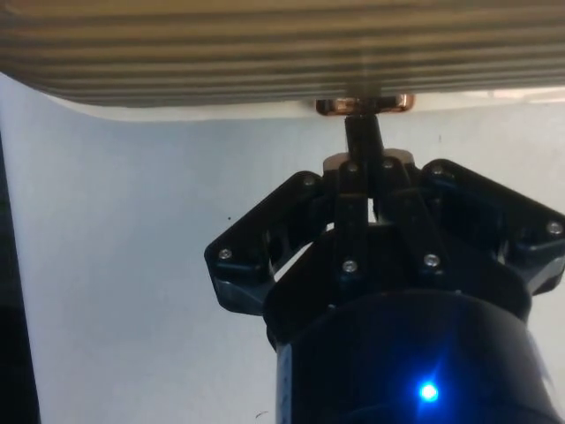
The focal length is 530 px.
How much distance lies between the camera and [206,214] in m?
0.442

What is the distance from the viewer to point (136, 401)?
1.765ft

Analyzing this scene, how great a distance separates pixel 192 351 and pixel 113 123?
0.726 ft

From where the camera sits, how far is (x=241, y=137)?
0.411 metres

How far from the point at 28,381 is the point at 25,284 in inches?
4.48

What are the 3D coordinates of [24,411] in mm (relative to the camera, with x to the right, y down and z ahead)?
(-266, 194, 554)

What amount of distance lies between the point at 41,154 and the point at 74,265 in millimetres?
102

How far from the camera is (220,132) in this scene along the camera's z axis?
41.1cm

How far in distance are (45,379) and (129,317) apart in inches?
4.79

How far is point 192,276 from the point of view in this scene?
1.538 feet

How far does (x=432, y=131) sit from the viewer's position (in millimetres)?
398

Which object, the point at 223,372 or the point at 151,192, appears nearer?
the point at 151,192

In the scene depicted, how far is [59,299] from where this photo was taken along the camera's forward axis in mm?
490

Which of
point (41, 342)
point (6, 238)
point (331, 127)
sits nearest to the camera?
point (331, 127)

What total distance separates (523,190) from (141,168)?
29.7 cm

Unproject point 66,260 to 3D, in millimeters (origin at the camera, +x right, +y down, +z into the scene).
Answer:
(-190, 34, 472)

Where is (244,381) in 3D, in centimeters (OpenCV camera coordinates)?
(-3.8, 15.3, 51.7)

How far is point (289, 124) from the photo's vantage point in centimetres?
40.4

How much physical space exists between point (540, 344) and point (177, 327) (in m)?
0.325

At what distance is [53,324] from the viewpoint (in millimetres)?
503

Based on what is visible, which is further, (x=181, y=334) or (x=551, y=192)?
(x=181, y=334)

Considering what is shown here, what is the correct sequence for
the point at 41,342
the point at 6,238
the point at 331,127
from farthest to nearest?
the point at 41,342, the point at 6,238, the point at 331,127

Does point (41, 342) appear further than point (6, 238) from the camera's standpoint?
Yes
